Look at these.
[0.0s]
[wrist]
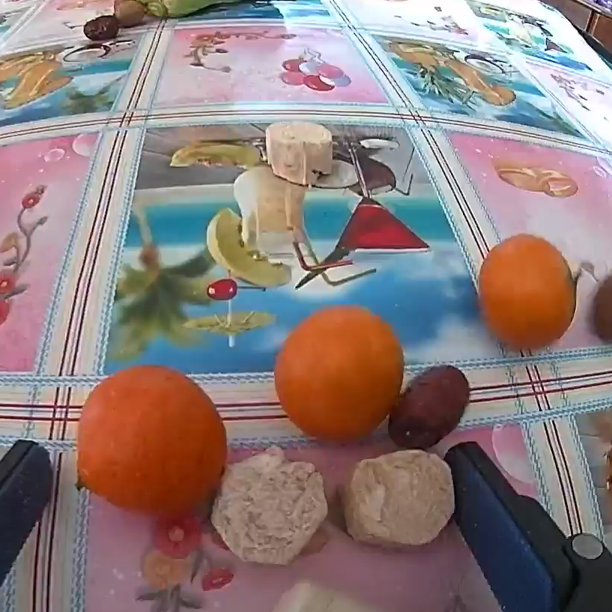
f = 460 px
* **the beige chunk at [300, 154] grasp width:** 25 mm.
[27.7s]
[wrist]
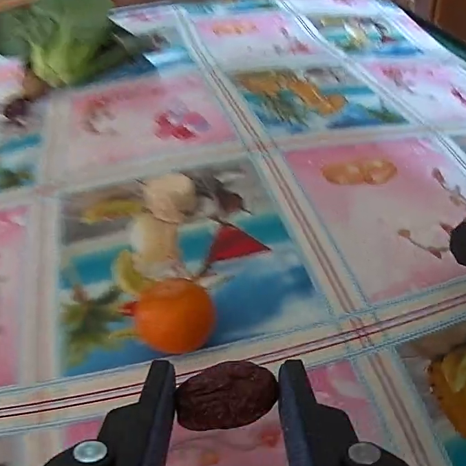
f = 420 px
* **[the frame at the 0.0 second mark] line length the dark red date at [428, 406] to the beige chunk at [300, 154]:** 102 mm.
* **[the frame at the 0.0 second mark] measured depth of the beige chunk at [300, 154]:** 159 mm.
